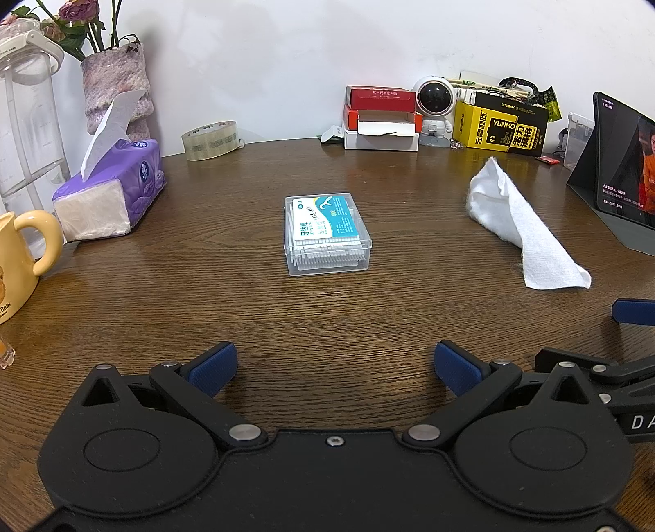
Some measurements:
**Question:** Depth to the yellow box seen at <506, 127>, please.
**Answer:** 47.5 centimeters

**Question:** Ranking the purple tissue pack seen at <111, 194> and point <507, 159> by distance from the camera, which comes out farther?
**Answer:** point <507, 159>

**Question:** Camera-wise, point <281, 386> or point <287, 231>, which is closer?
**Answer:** point <281, 386>

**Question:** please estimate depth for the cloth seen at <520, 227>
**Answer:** 21.0 centimeters

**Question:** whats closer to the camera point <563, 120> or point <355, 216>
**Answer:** point <355, 216>

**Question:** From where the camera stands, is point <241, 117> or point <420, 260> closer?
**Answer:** point <420, 260>

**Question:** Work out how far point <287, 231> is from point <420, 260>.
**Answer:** 10.2 centimeters

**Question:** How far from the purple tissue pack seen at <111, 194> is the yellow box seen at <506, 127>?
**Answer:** 63.8 centimeters

